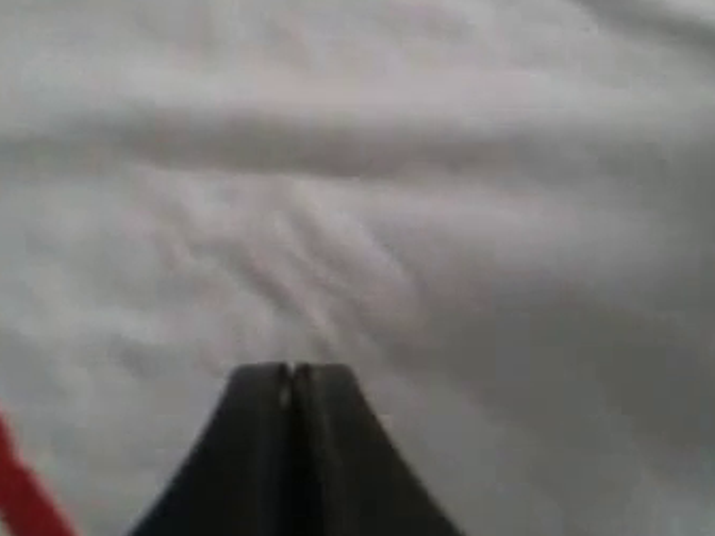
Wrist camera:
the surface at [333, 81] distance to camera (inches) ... 12
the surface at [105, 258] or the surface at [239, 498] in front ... surface at [239, 498]
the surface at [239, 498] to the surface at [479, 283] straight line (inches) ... 8
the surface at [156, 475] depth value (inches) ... 11
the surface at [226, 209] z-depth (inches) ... 12
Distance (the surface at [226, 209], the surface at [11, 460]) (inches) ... 3
